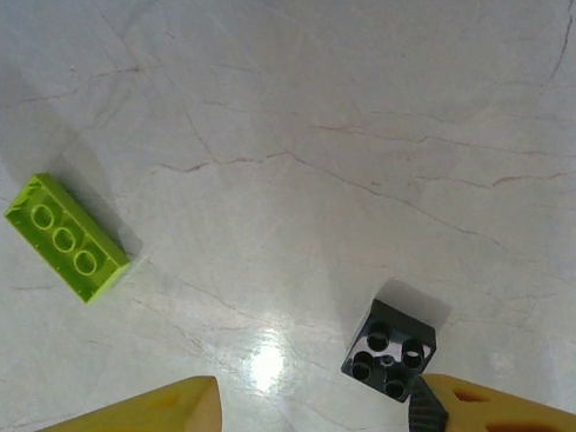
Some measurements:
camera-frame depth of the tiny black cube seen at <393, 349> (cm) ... 20.0
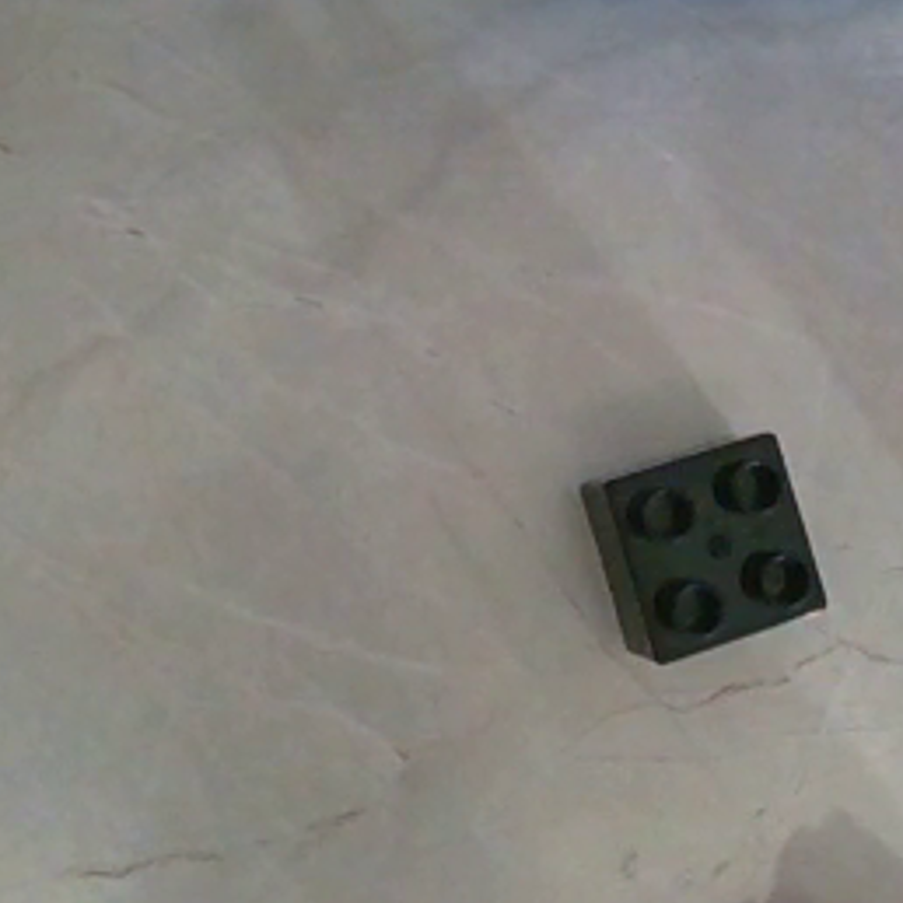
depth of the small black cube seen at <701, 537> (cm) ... 23.0
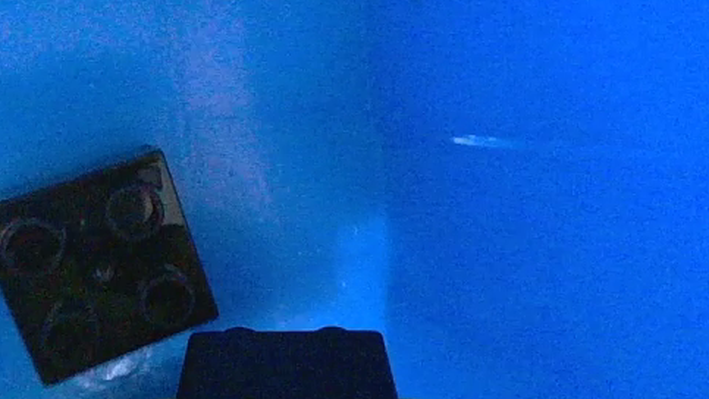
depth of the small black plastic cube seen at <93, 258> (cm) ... 9.5
